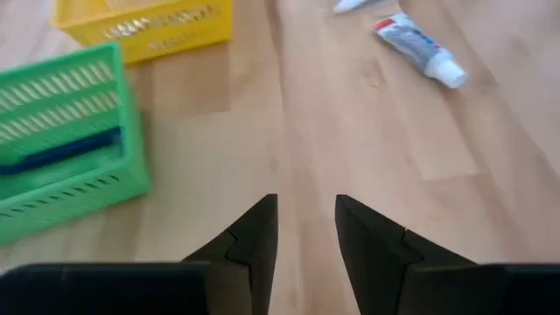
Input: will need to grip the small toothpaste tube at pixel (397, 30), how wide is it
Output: 2.4cm
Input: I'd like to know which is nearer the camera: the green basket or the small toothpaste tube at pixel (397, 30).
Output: the green basket
